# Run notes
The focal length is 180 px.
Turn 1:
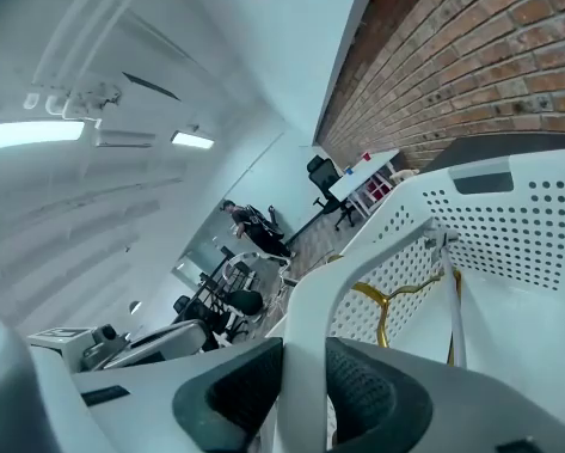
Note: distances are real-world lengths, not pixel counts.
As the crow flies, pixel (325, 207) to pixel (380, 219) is 2.8 m.
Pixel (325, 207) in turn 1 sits 3.0 m from the camera.
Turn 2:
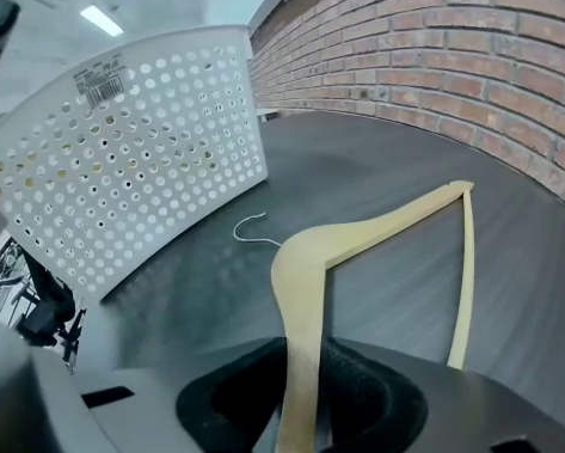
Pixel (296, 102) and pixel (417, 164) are 1.1 m apart.
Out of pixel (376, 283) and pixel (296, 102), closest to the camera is pixel (376, 283).
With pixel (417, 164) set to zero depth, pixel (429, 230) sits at -0.1 m.
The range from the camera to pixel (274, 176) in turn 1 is 4.2 m.
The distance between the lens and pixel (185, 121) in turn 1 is 2.5 m.
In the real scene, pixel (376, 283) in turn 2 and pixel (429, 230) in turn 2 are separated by 0.1 m, point to point.
